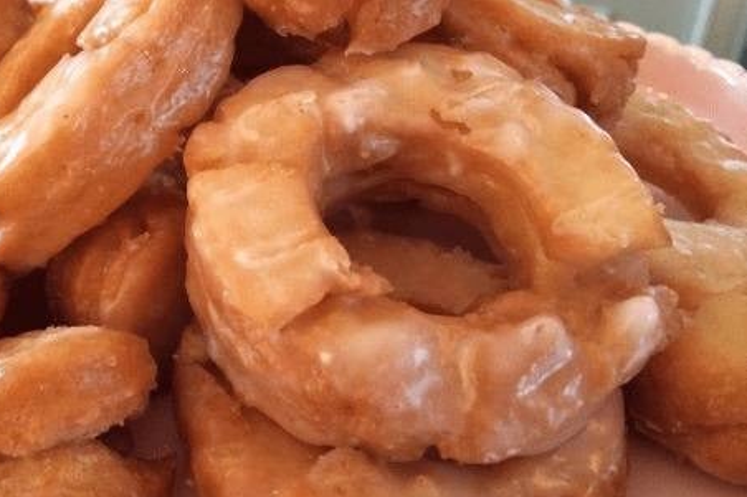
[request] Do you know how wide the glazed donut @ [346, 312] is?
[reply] 87mm.
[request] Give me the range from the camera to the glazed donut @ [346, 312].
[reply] 305mm.
